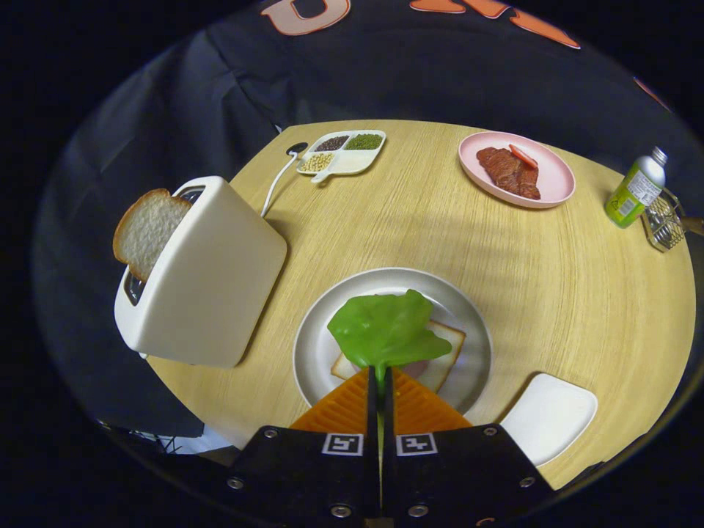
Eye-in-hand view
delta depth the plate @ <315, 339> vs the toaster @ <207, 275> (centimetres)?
4.4cm farther.

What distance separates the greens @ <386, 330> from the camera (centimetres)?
Close to 15.7cm.

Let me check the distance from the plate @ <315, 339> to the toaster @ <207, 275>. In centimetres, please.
Close to 13.9cm.

